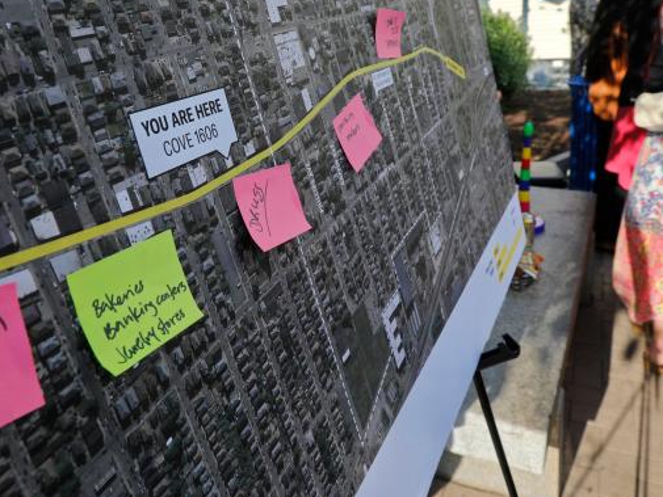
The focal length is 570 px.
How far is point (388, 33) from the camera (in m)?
0.89
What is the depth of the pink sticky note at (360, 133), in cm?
75.0
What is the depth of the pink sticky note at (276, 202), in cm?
56.8
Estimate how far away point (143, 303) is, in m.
0.41
